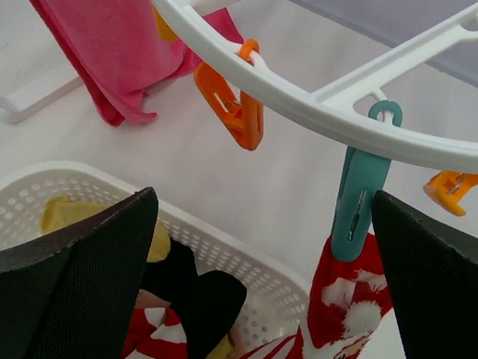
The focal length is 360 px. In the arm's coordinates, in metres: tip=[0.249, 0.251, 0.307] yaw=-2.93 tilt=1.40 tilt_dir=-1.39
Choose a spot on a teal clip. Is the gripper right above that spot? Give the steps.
Teal clip: pixel (355, 200)
Where the gripper would land: (226, 291)
Error right in the image ≈ 0.033 m
Error up in the image ≈ -0.006 m (as if seen from straight overhead; perspective puts the point's pixel above the landing spot)
Image right, in the arm's axes = (cos(yaw), sin(yaw)) = (cos(-2.93), sin(-2.93)) = (-0.978, -0.210)
Image up, in the arm's axes = (-sin(yaw), cos(yaw)) = (0.210, -0.978)
Move = error right · image right + error up · image up = 0.033 · (-0.978, -0.210) + (-0.006) · (0.210, -0.978) = (-0.034, -0.001) m
Target = tip + move = (0.249, 0.251) + (-0.034, -0.001) = (0.215, 0.250) m
Length of the move = √((-0.034)² + (-0.001)²) = 0.034 m
Lined up (within 0.02 m)? 0.034 ≥ 0.02, so no
